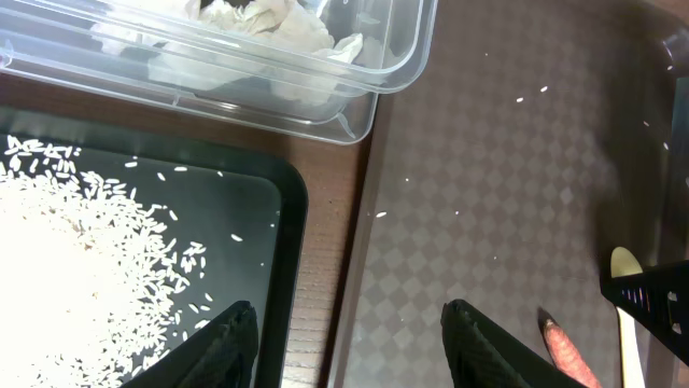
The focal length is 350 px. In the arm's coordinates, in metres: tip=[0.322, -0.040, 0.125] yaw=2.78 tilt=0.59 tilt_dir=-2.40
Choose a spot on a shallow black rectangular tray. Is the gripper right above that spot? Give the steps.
Shallow black rectangular tray: at (248, 203)
Going straight down, the gripper lands at: (287, 261)
Error right in the image ~ -0.024 m
Error up in the image ~ 0.035 m
Image right, in the arm's axes = (cos(yaw), sin(yaw)) = (cos(2.78), sin(2.78)) = (-0.935, 0.354)
Image up, in the arm's axes = (-sin(yaw), cos(yaw)) = (-0.354, -0.935)
Move = error right * image right + error up * image up = -0.024 * (-0.935, 0.354) + 0.035 * (-0.354, -0.935) = (0.010, -0.041) m
New position = tip + move = (0.322, -0.040) + (0.010, -0.041) = (0.332, -0.081) m
Length of the move = sqrt(0.010**2 + (-0.041)**2) = 0.042 m
Lined up (within 0.02 m)? 0.042 >= 0.02, so no
